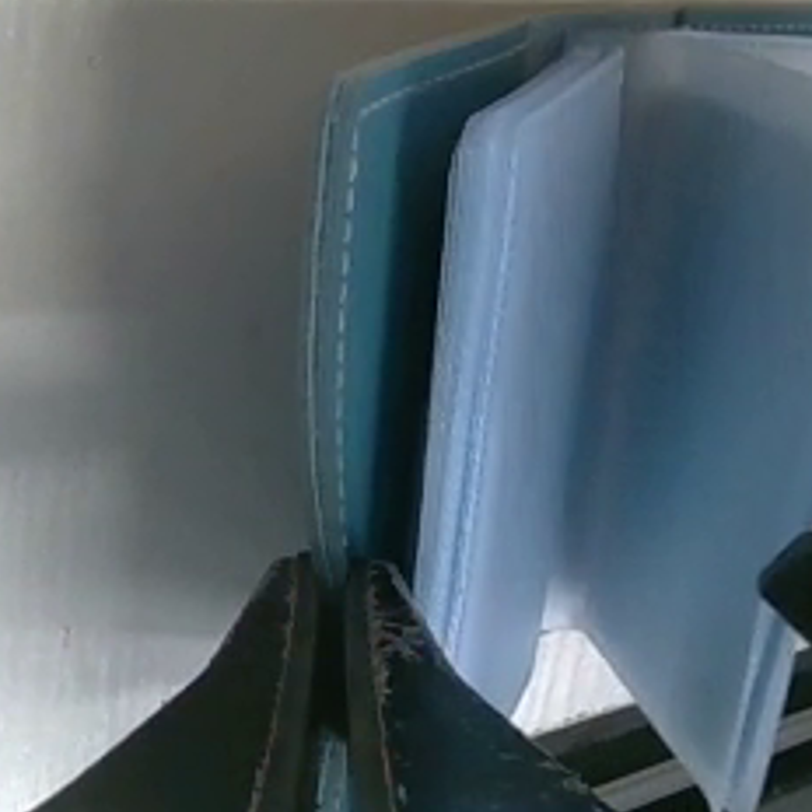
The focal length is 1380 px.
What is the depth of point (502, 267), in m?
0.133
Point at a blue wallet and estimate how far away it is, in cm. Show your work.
Pixel: (614, 292)
Edges: (621, 12), (621, 677)
Apparent size = 677 - 12 = 665 px
Physical size ≈ 9.4 cm
Depth = focal length * physical size / apparent size = 1380 * 9.4 / 665 = 19.5 cm
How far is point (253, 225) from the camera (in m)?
0.167
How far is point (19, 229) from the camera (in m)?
0.148
